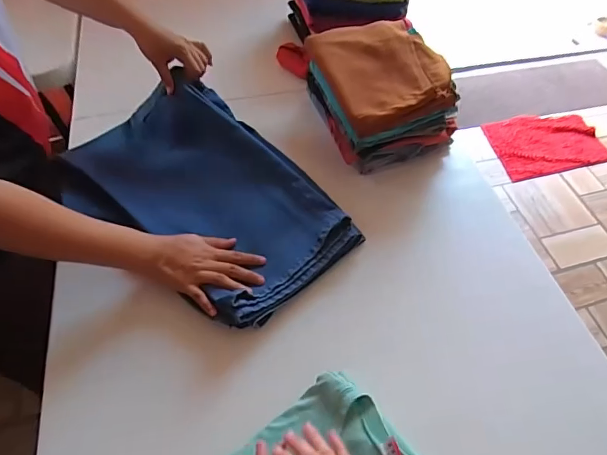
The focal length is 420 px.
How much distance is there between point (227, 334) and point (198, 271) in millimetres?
108

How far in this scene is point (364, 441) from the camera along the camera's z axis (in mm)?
479

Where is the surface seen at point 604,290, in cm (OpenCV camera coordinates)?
(108.0, 22.7, 138.1)

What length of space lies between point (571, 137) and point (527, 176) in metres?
0.35

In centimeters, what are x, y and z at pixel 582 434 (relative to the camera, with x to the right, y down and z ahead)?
(38.4, 28.5, 53.1)

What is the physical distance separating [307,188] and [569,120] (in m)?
1.81

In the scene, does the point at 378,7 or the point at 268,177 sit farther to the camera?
the point at 378,7

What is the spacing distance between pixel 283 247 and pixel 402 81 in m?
0.36

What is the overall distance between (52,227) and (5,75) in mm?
205

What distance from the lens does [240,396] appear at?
2.105ft

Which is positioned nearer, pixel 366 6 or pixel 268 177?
pixel 268 177

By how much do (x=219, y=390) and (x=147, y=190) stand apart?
348 mm

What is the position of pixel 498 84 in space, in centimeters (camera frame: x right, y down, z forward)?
(103.6, -75.7, 210.7)

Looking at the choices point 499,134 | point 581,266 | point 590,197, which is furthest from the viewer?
point 499,134

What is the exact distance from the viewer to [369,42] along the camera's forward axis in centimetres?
78.7

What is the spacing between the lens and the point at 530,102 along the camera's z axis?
207.2 cm

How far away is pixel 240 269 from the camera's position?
24.59 inches

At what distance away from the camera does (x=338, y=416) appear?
495 mm

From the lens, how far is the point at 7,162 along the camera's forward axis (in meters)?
0.65

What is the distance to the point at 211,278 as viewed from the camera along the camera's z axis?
60.4 cm

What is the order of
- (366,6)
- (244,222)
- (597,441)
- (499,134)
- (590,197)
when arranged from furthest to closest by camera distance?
(499,134), (590,197), (366,6), (244,222), (597,441)

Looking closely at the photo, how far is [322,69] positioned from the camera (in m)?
0.78

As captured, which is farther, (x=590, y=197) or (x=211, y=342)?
(x=590, y=197)
